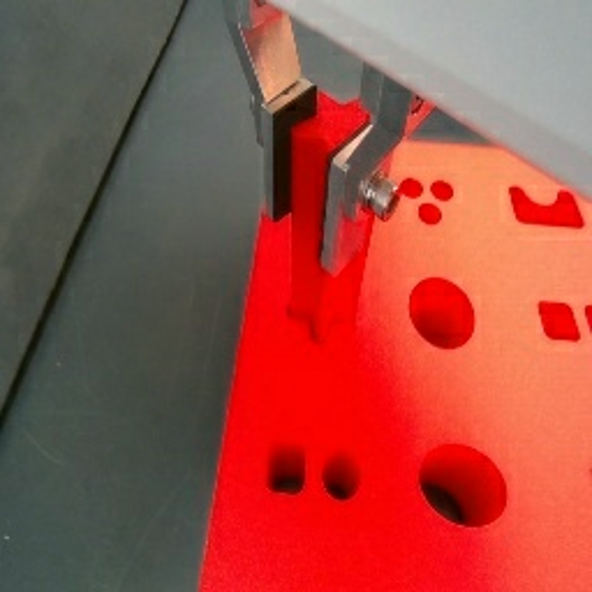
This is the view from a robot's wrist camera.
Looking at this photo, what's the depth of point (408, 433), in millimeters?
171mm.
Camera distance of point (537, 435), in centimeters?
16.8cm.
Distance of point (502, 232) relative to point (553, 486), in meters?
0.115m.
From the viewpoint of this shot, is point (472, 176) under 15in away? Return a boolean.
True
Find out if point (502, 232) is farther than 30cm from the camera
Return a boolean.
False
